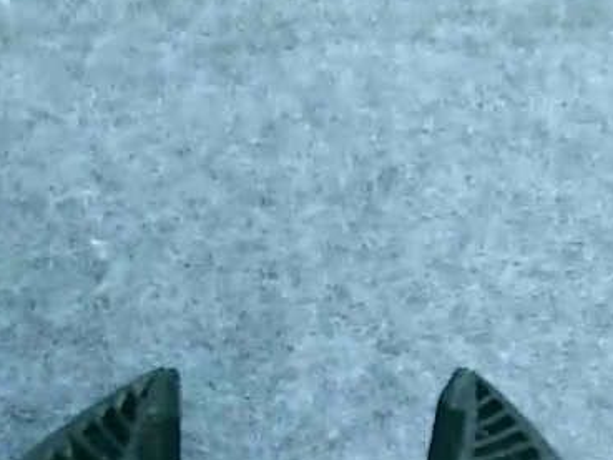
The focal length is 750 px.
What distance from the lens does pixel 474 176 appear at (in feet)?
0.61

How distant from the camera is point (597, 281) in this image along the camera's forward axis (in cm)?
18.4

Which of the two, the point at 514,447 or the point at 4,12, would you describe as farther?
the point at 4,12

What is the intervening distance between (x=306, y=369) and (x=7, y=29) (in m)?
0.11

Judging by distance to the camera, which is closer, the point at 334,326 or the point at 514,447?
the point at 514,447

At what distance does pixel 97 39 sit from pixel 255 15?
0.132 ft

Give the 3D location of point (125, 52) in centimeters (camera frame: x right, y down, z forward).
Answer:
(-4.4, -4.4, 18.2)

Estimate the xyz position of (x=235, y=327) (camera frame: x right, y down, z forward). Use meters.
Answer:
(-0.016, 0.022, 0.163)

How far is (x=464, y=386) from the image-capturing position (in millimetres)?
116

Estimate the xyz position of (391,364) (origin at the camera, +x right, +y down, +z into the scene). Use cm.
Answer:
(1.9, 3.0, 16.6)

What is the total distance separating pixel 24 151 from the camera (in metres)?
0.17

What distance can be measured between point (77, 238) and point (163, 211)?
20 mm

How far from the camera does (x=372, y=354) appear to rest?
16.7 cm

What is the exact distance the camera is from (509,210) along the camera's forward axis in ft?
0.61

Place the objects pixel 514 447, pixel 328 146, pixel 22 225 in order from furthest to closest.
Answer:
pixel 328 146 > pixel 22 225 > pixel 514 447

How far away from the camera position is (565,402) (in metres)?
0.17

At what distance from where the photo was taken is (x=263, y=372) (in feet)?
0.53

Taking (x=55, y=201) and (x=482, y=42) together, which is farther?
(x=482, y=42)

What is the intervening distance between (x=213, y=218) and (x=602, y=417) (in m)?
0.10

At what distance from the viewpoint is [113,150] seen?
17.2 centimetres

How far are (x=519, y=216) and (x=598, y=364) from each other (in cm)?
3.8

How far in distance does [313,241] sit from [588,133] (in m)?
0.08

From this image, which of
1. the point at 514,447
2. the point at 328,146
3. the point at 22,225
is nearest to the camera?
the point at 514,447
